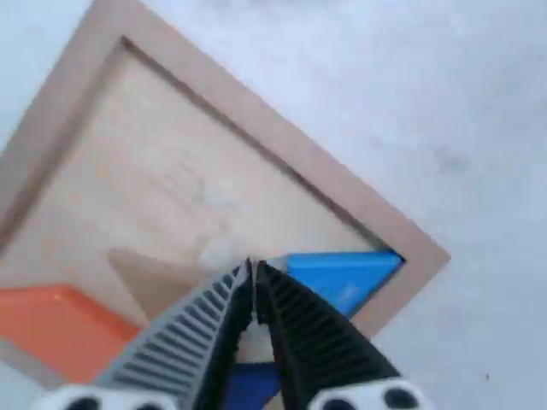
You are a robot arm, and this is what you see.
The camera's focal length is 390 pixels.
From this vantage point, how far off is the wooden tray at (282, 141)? 0.117 meters
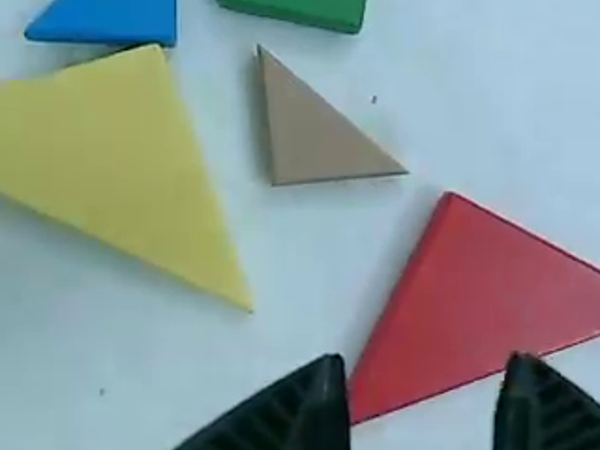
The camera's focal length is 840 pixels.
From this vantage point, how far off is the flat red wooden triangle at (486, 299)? 0.206 meters
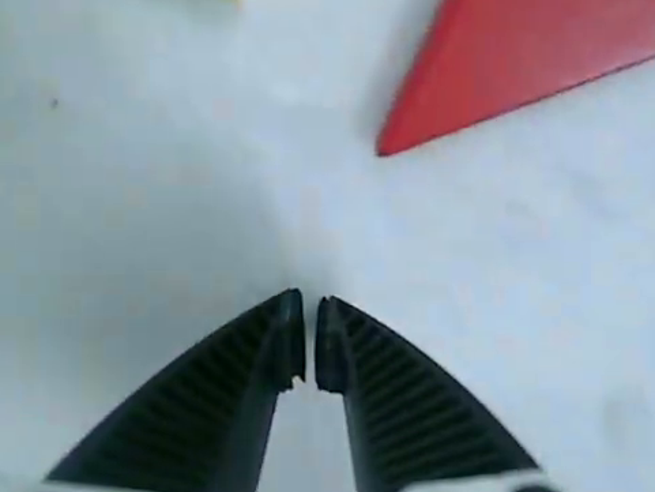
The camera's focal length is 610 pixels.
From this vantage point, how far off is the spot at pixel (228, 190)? 0.116 meters
